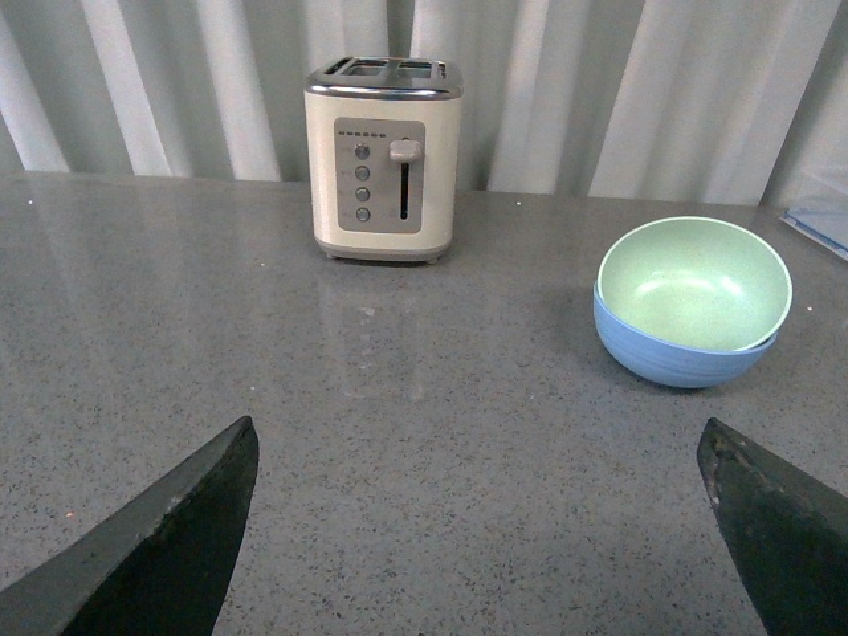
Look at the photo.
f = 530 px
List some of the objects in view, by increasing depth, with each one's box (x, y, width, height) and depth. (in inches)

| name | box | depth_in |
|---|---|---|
| blue bowl | [594, 285, 182, 103] | 14.6 |
| light green bowl | [598, 217, 194, 134] | 17.6 |
| cream toaster | [305, 57, 157, 204] | 18.9 |
| white curtain | [0, 0, 848, 205] | 28.4 |

